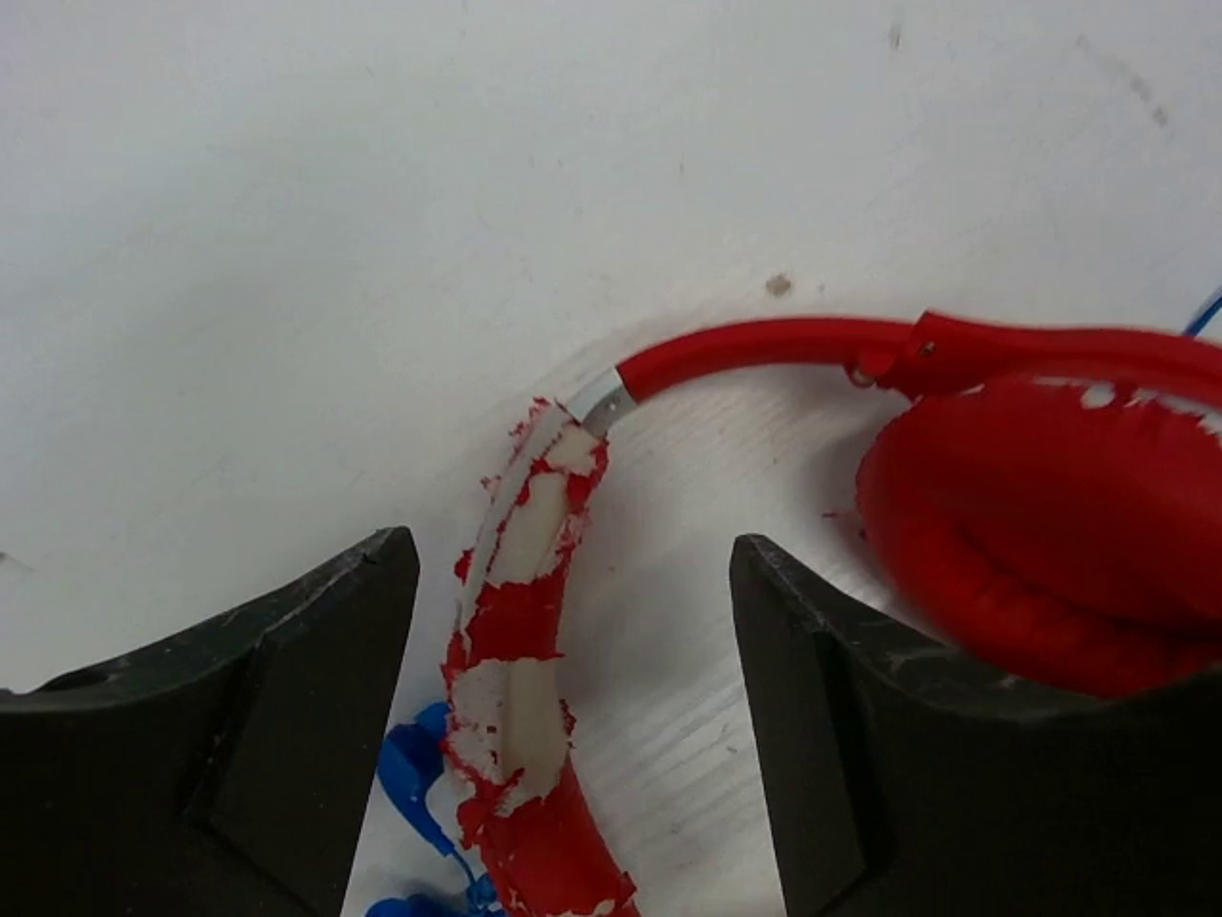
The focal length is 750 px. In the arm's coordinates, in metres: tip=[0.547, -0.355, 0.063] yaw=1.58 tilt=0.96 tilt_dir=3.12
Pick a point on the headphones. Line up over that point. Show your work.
Headphones: at (1041, 495)
Where the gripper would land: (569, 547)
Gap right in the image ≈ 0.083 m
Gap up in the image ≈ 0.010 m
Image right, in the arm's axes = (cos(yaw), sin(yaw)) = (cos(1.58), sin(1.58)) = (-0.009, 1.000)
Image up, in the arm's axes = (-sin(yaw), cos(yaw)) = (-1.000, -0.009)
Move = gap right × image right + gap up × image up = 0.083 × (-0.009, 1.000) + 0.010 × (-1.000, -0.009) = (-0.011, 0.083) m
Goal = tip + move = (0.547, -0.355) + (-0.011, 0.083) = (0.536, -0.272) m
Length of the move = √((-0.011)² + 0.083²) = 0.084 m
Lined up before the move (within 0.02 m)? 0.084 ≥ 0.02, so no
